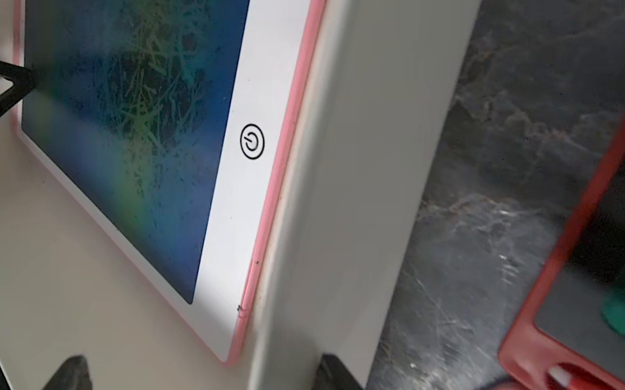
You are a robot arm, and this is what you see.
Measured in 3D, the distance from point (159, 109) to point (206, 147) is 3.5 centimeters.
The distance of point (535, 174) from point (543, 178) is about 0.2 centimeters.
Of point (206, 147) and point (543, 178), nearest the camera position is point (543, 178).
